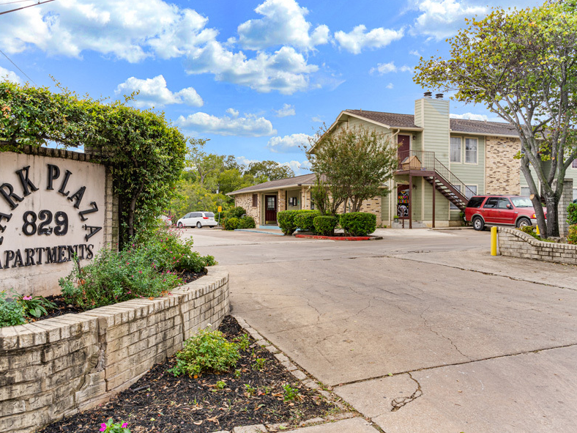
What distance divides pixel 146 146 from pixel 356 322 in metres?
3.43

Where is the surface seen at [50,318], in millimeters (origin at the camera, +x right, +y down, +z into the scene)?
(-1937, 830, 3384)

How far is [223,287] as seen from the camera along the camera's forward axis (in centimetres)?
540

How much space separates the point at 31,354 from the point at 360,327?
3529 millimetres

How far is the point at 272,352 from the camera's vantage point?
4279 millimetres

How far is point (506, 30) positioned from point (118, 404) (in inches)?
478

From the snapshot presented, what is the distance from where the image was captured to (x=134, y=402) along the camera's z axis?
3.16 metres

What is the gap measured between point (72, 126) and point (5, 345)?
2.44 metres

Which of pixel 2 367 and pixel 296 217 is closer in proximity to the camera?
pixel 2 367

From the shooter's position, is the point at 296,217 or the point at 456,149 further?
the point at 456,149

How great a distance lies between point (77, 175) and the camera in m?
5.04

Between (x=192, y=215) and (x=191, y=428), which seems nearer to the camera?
(x=191, y=428)

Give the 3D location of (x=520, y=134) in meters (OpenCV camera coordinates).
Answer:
(6.70, -2.37, 12.10)

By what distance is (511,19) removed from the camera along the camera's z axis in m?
10.6

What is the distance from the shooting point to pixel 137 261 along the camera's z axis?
432 centimetres

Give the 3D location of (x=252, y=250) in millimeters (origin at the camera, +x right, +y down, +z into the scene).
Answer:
(-1193, 1133, 13710)

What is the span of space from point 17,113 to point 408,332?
15.3ft

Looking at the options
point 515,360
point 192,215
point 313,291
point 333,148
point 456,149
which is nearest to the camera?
point 515,360

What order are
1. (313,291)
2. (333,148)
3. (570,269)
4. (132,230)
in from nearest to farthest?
1. (132,230)
2. (313,291)
3. (570,269)
4. (333,148)

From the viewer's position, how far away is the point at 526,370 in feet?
12.5

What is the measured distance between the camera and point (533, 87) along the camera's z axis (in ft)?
37.4

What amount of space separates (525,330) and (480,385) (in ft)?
6.20

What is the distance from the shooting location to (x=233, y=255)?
12433mm
